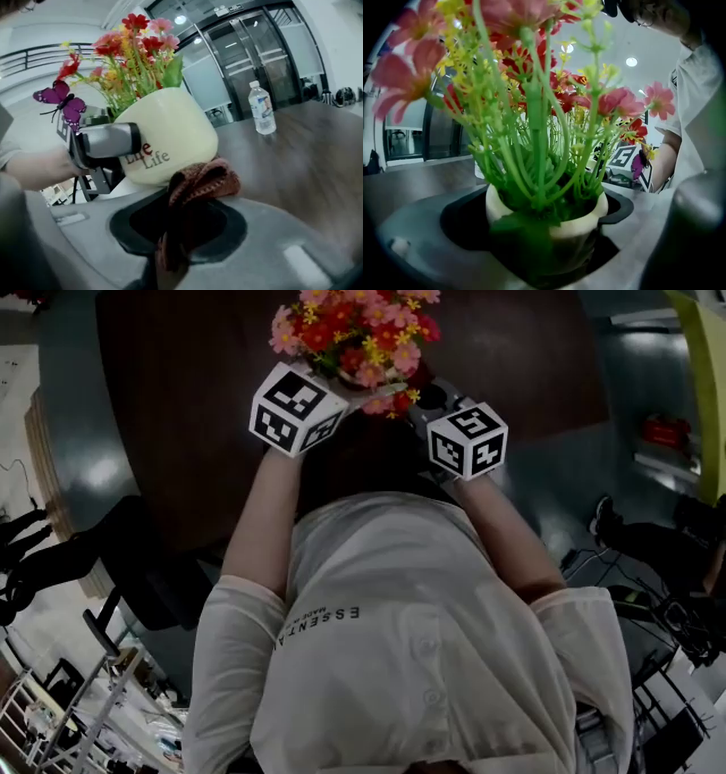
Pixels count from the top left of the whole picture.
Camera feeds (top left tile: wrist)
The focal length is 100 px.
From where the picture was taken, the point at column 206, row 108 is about 2.48 m away.
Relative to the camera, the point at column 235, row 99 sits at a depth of 2.03 m.
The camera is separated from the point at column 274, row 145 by 0.25 m.
